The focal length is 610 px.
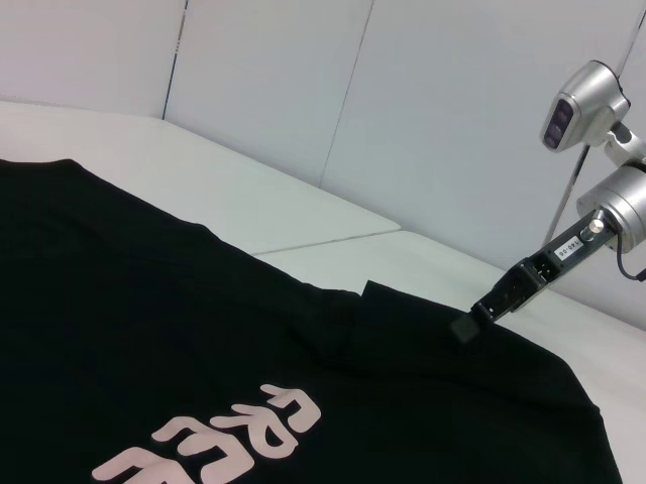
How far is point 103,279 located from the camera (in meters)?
0.473

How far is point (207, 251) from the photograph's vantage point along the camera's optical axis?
59.1 centimetres

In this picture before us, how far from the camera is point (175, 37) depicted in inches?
44.45

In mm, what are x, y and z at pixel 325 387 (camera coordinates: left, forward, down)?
(-6, 418, 97)

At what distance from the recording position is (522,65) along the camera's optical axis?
32.71 inches

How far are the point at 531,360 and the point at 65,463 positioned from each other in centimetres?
37.2

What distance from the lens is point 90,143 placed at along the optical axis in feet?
2.812

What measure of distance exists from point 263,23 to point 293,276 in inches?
23.35

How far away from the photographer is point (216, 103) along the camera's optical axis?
3.668 ft

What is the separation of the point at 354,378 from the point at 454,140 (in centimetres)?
54.6

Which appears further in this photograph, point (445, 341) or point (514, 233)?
point (514, 233)

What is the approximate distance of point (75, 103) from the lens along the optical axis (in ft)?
3.382

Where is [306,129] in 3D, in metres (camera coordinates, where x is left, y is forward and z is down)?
(0.016, 1.026, -0.195)

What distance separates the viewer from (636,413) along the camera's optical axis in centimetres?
53.6

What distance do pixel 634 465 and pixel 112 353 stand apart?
373 millimetres

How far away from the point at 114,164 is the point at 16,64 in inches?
11.37

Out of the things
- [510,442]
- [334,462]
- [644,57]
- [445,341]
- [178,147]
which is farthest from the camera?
[178,147]

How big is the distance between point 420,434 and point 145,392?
174 mm

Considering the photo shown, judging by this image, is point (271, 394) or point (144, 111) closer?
point (271, 394)

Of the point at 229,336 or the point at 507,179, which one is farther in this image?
the point at 507,179

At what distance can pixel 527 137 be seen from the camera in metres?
0.840

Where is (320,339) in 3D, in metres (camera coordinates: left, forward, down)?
(-0.004, 0.484, 0.074)

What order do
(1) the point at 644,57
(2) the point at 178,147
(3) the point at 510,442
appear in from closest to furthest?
(3) the point at 510,442, (1) the point at 644,57, (2) the point at 178,147
